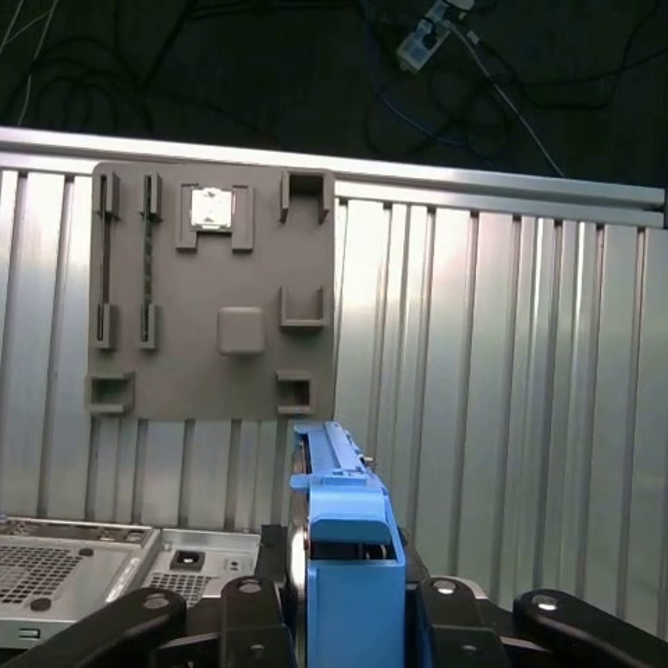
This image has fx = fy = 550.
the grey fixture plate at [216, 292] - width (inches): 8.0
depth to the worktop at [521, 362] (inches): 19.0
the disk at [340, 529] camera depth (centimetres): 11.4
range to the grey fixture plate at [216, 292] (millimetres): 463
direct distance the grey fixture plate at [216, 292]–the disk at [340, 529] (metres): 0.366
